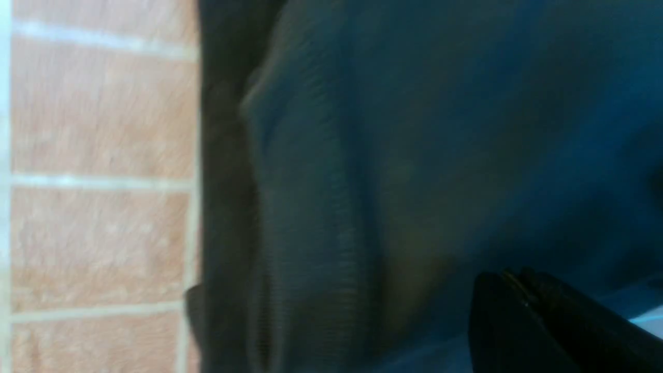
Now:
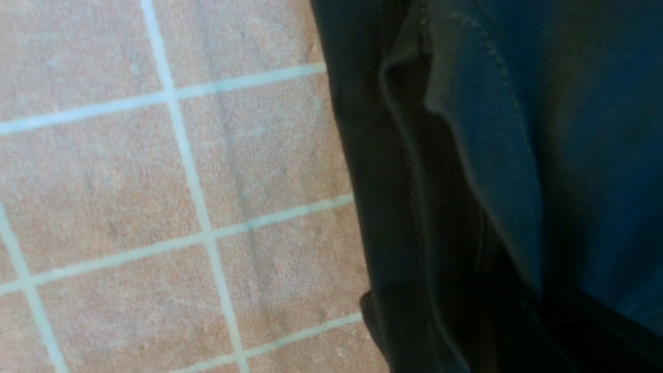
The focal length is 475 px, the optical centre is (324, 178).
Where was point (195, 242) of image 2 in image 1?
out of view
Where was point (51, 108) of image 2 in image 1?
out of view
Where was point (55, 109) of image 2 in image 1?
out of view
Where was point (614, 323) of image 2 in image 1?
on the gripper
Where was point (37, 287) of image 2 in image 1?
out of view
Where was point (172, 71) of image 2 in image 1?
out of view
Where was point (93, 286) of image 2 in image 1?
out of view
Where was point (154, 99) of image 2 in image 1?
out of view
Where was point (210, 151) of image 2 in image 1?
out of view
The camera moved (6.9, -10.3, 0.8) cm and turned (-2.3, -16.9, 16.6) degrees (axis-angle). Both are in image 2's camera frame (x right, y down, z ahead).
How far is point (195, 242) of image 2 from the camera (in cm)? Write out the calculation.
Same point in image 1: out of view, so can't triangulate
Estimated depth ≈ 13.6 cm
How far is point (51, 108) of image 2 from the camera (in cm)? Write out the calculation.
Same point in image 1: out of view, so can't triangulate
Estimated depth ≈ 12.1 cm
